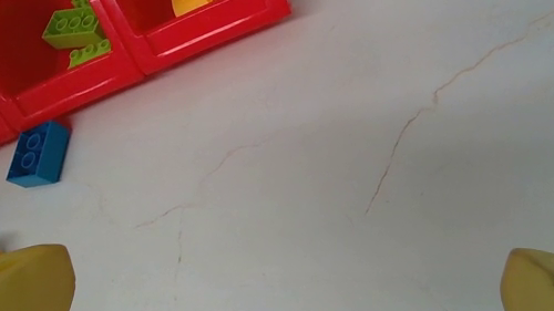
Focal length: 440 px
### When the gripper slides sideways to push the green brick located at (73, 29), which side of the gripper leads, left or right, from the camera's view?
left

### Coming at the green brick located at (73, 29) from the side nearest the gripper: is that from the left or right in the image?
right

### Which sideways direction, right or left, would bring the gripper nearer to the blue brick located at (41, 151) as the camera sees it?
left

